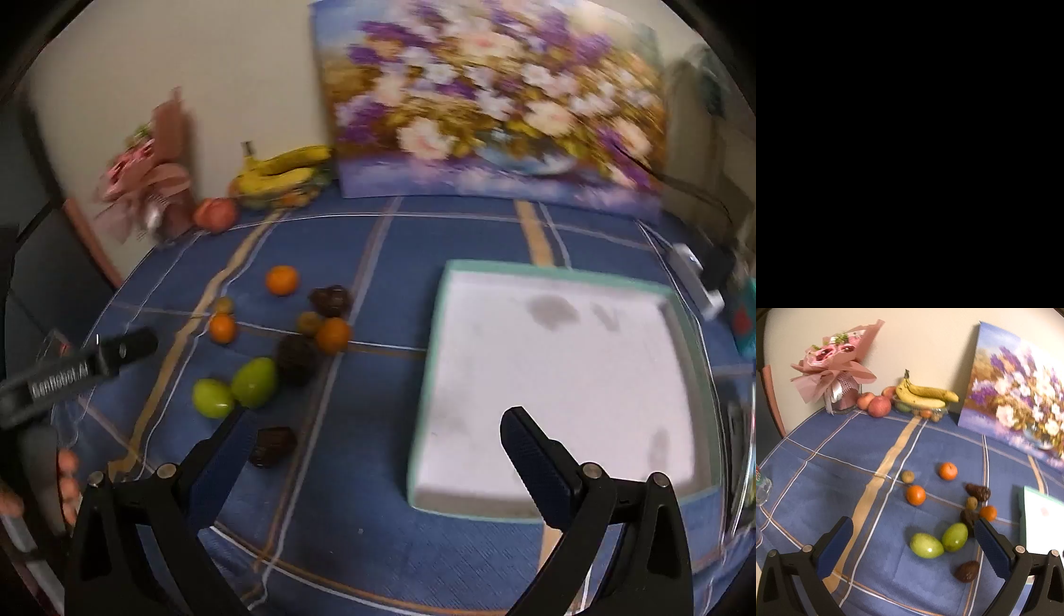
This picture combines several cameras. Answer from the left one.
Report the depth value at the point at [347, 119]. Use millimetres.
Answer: ~386mm
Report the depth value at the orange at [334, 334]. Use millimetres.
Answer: ~257mm
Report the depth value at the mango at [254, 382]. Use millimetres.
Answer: ~236mm
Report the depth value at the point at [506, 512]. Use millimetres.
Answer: ~160mm
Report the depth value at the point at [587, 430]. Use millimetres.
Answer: ~180mm
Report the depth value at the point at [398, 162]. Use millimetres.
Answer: ~417mm
